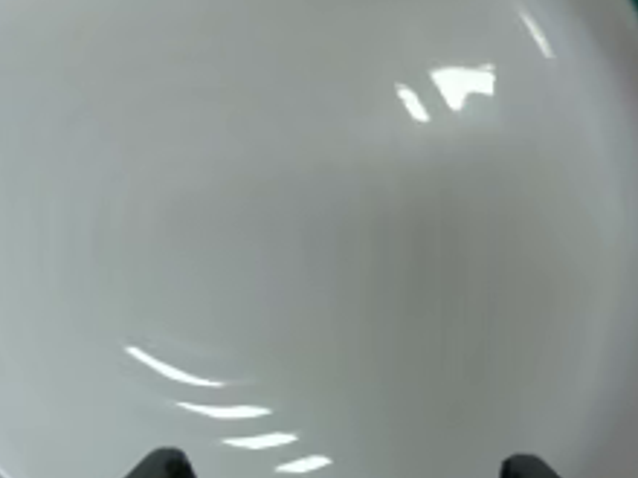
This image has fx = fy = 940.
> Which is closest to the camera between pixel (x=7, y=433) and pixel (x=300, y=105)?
pixel (x=300, y=105)
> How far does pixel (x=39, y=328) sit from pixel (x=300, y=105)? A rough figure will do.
3 inches
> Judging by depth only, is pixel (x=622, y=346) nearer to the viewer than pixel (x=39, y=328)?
yes
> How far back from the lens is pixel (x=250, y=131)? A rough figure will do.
7 inches
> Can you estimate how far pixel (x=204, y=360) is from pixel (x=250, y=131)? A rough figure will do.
2 inches
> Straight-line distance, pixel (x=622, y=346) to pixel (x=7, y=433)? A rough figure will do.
5 inches
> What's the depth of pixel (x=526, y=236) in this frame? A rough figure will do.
7 inches
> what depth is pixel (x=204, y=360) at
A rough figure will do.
8 inches
